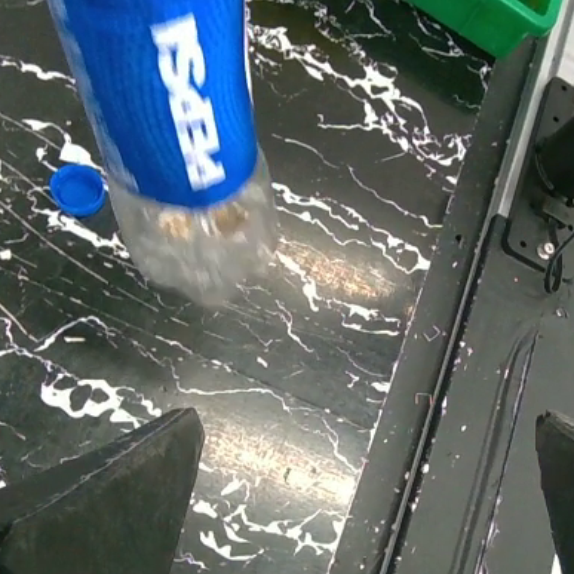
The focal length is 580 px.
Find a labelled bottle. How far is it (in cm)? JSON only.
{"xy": [156, 55], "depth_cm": 15.0}
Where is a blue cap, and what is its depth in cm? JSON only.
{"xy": [77, 187], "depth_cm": 36.7}
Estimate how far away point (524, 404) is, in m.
0.453
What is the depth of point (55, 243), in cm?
35.7
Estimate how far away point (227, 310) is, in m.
0.386
